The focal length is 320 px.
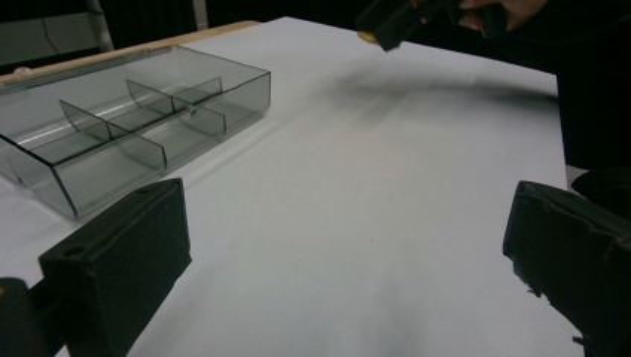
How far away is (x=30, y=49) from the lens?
1.169 m

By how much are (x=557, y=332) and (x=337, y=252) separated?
0.383 ft

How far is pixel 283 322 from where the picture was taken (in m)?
0.154

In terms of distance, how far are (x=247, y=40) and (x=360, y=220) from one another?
16.41 inches

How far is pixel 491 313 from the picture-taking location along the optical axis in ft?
0.541

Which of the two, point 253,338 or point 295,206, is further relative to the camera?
point 295,206

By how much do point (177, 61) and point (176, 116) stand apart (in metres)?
0.160

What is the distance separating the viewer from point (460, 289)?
0.574 ft

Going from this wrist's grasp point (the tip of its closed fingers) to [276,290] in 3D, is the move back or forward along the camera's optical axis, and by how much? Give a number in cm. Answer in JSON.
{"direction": "forward", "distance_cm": 5.3}

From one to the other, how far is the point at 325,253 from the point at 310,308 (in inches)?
1.40

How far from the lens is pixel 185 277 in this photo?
169mm

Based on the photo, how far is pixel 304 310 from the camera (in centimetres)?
15.9

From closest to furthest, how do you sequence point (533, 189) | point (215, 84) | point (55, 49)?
point (533, 189) → point (215, 84) → point (55, 49)

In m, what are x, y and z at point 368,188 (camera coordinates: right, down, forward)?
(0.039, 0.007, 0.239)

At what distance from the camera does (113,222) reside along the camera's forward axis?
0.219ft

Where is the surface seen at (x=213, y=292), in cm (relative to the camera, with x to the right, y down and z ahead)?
(-5.2, 5.8, 16.3)

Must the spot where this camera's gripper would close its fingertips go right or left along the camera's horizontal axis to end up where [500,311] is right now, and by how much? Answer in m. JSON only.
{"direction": "right", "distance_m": 0.086}

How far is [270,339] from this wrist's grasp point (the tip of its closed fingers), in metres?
0.080

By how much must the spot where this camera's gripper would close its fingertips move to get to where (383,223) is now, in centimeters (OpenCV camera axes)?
(3.4, 2.2, 9.8)

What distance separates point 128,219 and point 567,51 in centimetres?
46.7

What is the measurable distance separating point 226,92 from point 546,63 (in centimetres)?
37.9

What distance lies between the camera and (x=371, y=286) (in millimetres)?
173

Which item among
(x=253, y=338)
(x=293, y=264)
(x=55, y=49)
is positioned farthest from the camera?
(x=55, y=49)

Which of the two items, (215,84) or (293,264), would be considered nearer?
(293,264)

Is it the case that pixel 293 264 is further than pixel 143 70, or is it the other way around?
pixel 143 70

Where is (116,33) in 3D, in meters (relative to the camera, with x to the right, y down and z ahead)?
(-0.719, -0.526, 1.157)

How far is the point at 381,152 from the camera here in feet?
0.918
